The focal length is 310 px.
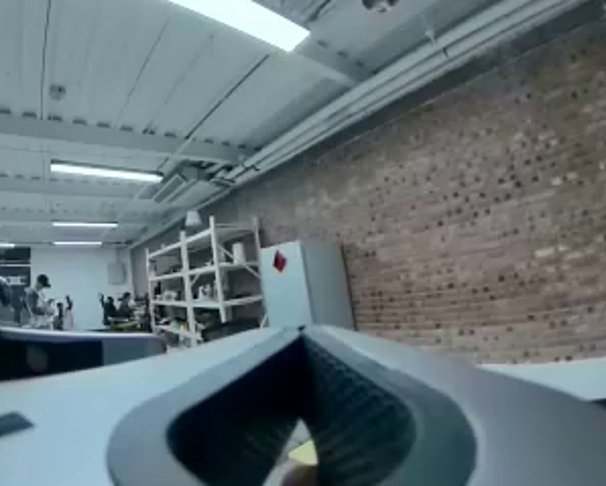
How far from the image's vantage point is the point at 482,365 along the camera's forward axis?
1958mm

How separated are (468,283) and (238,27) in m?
2.13

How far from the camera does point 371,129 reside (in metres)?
2.45

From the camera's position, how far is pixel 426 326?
7.427 feet

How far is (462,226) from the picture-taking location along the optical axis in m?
2.00

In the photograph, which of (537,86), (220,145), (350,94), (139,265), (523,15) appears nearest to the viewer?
(523,15)

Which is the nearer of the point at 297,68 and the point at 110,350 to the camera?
the point at 110,350

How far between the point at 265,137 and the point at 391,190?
67.75 inches

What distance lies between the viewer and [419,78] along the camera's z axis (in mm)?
1885

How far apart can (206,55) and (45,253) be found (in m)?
4.91

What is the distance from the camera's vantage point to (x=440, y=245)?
6.991 feet

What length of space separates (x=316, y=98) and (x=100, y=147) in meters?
2.13

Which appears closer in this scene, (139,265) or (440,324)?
(440,324)

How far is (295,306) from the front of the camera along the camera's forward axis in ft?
7.98

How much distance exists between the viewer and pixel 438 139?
2042 millimetres

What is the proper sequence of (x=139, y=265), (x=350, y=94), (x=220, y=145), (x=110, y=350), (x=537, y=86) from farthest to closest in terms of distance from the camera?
(x=139, y=265), (x=220, y=145), (x=350, y=94), (x=537, y=86), (x=110, y=350)

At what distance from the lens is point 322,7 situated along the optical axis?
1529 millimetres

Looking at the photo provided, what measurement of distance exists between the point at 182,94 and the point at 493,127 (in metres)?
2.40

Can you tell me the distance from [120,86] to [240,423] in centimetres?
264.3

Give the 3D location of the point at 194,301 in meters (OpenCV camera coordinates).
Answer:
(-1.318, 0.747, 3.700)

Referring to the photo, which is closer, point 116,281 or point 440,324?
point 440,324

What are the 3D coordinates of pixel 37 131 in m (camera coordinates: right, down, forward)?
(-2.341, -0.856, 2.060)

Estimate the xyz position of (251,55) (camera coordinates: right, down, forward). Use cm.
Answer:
(-38.5, -133.0, 191.0)
